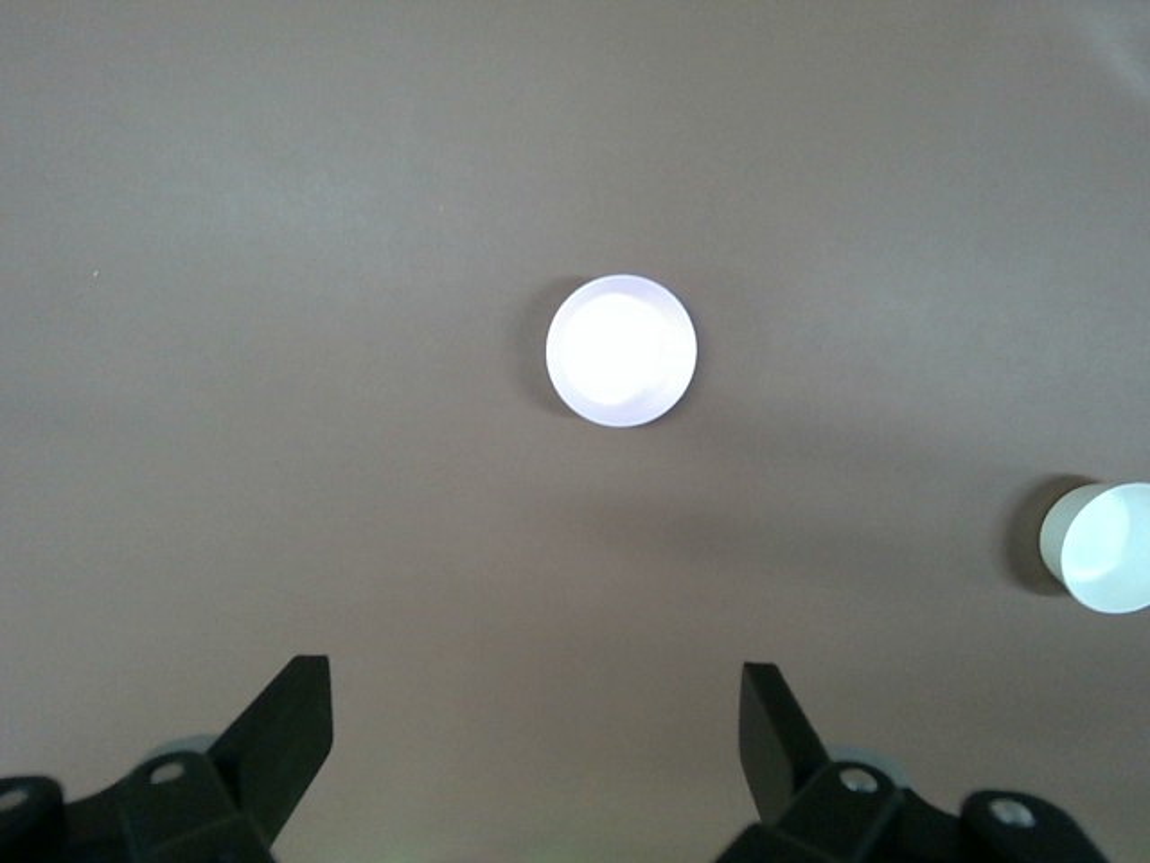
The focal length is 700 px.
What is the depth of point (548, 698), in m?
0.655
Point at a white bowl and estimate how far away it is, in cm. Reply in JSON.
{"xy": [1102, 551], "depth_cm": 60.4}
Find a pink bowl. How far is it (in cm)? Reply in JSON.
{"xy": [619, 351], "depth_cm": 59.6}
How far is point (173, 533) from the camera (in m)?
0.611
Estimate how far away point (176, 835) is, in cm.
9.1
